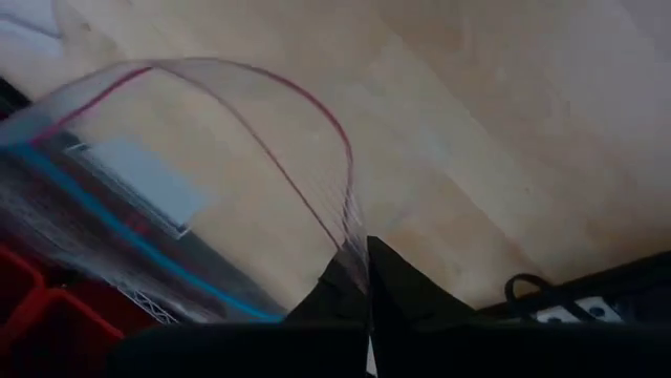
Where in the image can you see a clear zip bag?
(179, 180)

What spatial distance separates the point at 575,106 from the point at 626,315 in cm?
15.6

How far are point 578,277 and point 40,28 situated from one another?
0.52 m

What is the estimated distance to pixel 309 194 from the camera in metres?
0.31

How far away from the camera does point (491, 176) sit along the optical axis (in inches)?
9.28

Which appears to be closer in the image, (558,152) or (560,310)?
(558,152)

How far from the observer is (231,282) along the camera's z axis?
0.43 m

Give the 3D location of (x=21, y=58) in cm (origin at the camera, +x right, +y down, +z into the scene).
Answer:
(-33.2, -14.0, 35.3)

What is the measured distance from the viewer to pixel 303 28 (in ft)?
0.74

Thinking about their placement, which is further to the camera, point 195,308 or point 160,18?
point 195,308

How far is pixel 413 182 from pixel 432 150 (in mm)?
31

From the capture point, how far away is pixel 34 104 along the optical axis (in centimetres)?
39.2

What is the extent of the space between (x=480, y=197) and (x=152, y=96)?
0.30 meters

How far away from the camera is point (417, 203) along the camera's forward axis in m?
0.27

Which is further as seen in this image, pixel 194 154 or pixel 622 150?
pixel 194 154

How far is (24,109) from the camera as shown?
0.40 meters

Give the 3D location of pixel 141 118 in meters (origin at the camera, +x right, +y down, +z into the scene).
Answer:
(-0.196, -0.074, 0.336)

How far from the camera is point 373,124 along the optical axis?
0.808 feet
